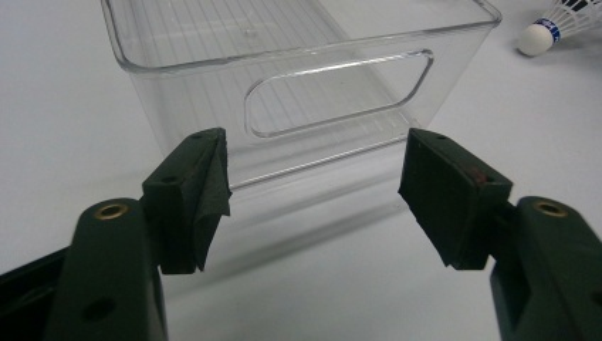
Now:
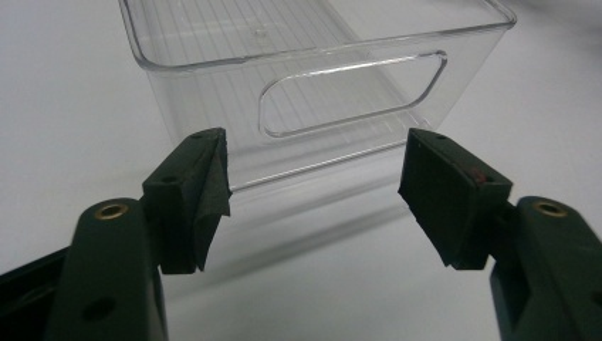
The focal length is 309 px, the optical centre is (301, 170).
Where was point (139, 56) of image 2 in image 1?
[121, 58]
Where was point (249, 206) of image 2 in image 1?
[240, 206]
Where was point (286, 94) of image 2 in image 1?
[276, 94]
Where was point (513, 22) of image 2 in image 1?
[498, 20]
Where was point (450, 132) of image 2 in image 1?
[445, 131]
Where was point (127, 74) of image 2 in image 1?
[115, 76]
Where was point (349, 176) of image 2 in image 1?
[340, 175]
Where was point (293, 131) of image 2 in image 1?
[283, 131]
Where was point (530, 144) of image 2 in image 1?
[519, 140]
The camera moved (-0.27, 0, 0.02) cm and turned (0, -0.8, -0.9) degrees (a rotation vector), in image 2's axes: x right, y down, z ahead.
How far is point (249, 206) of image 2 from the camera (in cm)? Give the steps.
Same point in image 1: (240, 206)
Lens distortion: small
Corrected for the turn = (240, 206) rotated by (0, 0.8, 0.9) degrees = (244, 205)
Parallax in x = 244 - 249 = -5 px, too small to triangulate
Depth by eye ≈ 15.6 cm
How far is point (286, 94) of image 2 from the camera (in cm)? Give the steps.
Same point in image 1: (276, 94)
Lens distortion: small
Corrected for the turn = (276, 94) rotated by (0, 0.8, 0.9) degrees = (282, 94)
Parallax in x = 282 - 286 = -4 px, too small to triangulate
Depth by eye ≈ 20.4 cm
